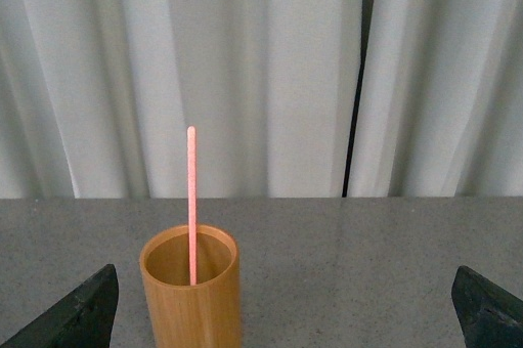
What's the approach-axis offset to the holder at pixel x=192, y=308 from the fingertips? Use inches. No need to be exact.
6
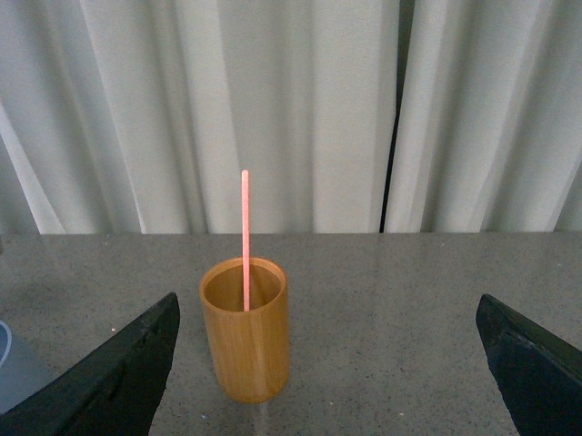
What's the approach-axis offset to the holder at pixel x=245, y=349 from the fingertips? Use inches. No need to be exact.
6
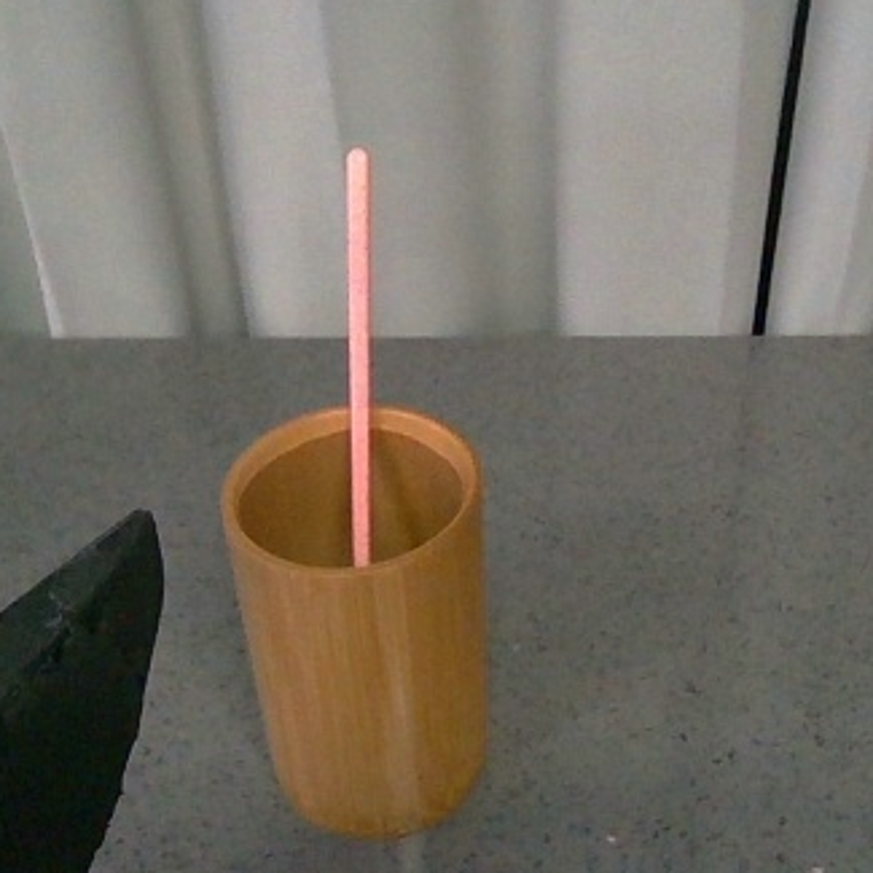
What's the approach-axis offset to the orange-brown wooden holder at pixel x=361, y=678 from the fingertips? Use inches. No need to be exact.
6
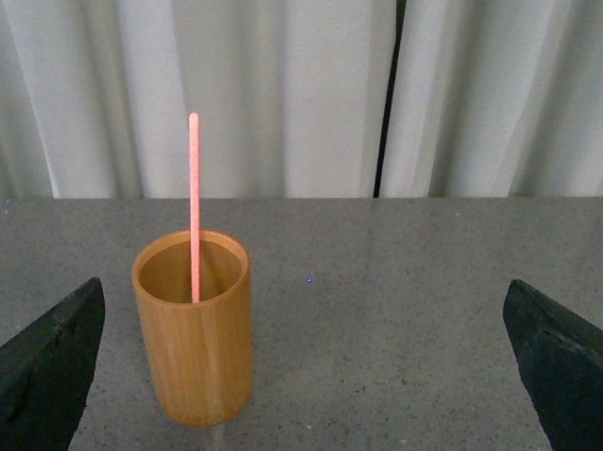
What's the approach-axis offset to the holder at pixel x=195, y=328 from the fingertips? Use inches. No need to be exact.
6
